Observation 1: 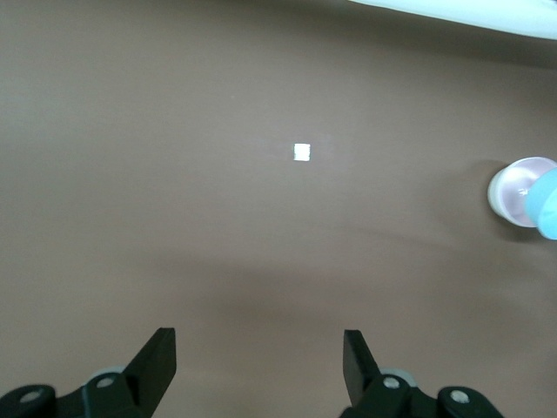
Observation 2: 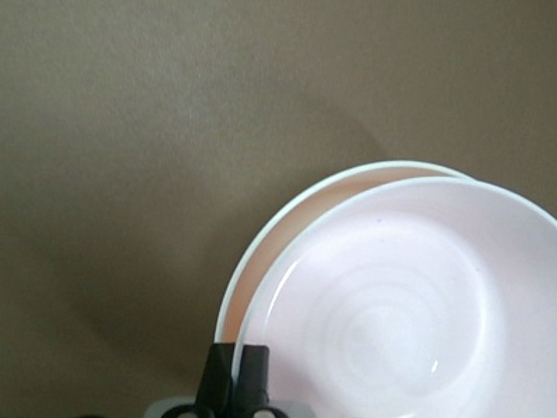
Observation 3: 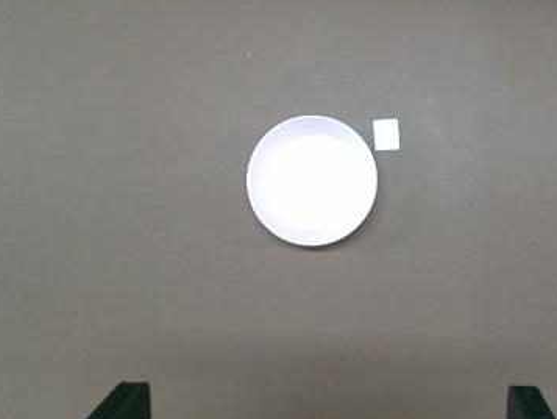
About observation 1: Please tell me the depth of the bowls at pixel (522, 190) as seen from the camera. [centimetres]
57.2 cm
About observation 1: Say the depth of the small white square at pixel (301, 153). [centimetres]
60.8 cm
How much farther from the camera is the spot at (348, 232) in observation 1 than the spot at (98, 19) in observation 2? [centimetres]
43.8 cm
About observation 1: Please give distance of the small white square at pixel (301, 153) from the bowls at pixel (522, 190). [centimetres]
38.5 cm
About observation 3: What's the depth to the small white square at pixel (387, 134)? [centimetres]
57.9 cm
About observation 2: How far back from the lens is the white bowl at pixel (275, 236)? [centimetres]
19.1 cm
